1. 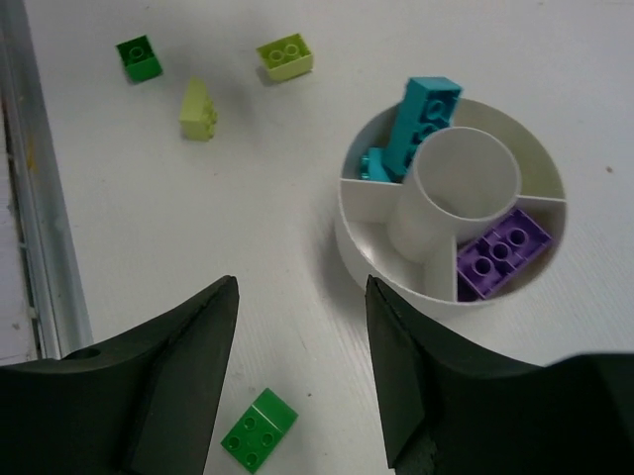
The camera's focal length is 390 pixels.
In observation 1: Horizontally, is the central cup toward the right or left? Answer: Right
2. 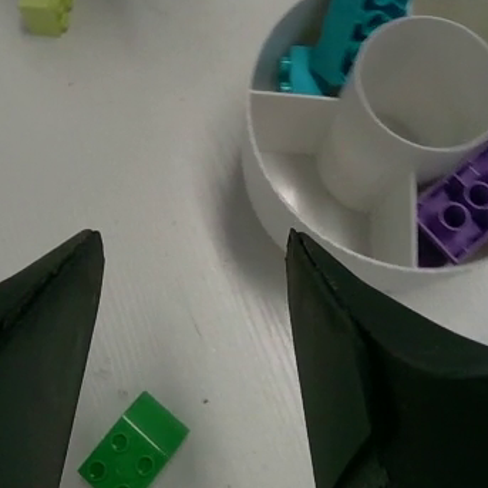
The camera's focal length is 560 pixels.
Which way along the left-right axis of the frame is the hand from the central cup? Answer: Left
